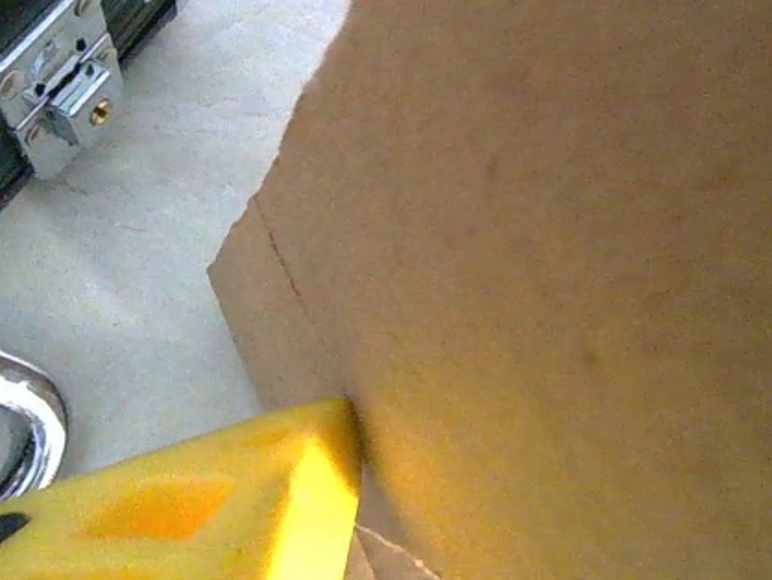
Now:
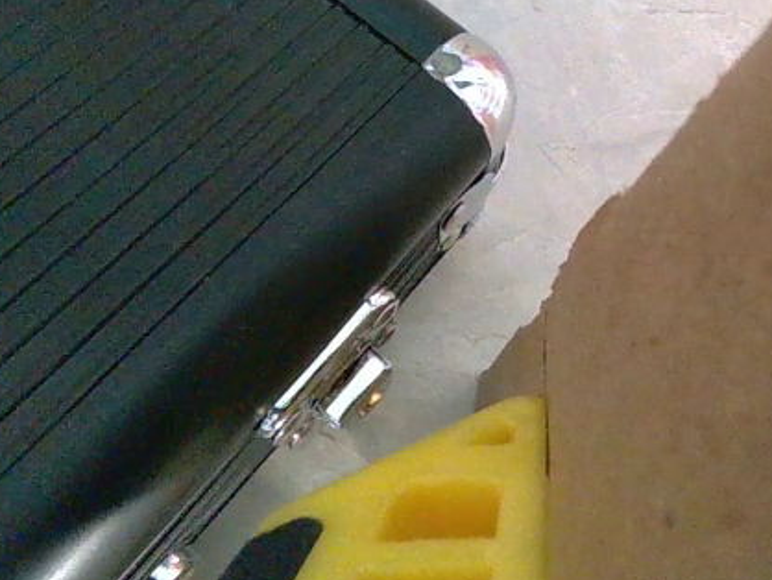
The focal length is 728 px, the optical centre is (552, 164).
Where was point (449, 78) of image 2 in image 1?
out of view
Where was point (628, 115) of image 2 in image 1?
out of view
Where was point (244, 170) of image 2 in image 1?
out of view
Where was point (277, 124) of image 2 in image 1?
out of view
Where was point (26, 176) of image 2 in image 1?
out of view
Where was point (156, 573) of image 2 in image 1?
out of view
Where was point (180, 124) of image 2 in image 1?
out of view
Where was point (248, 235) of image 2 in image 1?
out of view
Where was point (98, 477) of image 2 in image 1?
out of view
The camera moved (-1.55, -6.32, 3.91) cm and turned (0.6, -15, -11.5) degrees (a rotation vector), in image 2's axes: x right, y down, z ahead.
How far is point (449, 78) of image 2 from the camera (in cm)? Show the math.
In image 1: out of view, so can't triangulate
Depth: about 10.8 cm
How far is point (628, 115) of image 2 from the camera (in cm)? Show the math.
In image 1: out of view, so can't triangulate
Depth: about 18.9 cm
